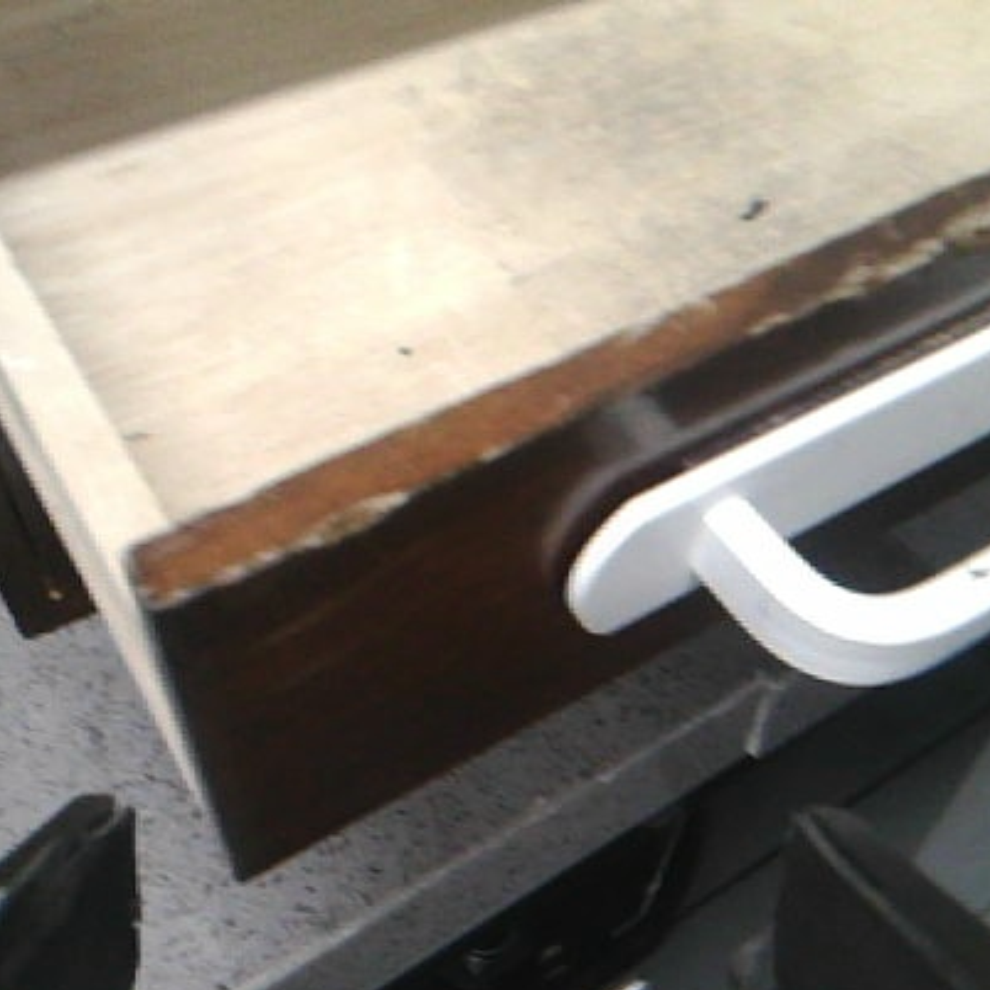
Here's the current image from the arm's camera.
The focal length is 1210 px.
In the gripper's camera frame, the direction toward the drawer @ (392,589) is up.
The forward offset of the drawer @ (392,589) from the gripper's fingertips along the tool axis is 1.6 inches.
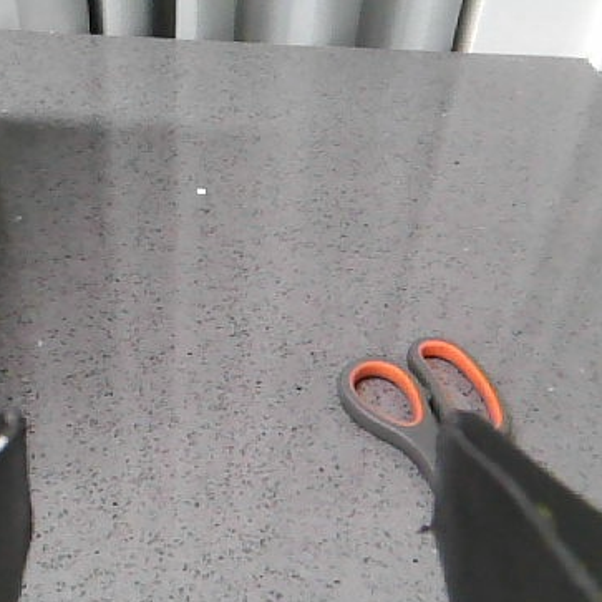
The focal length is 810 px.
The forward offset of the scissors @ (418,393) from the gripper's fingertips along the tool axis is 9.6 inches.
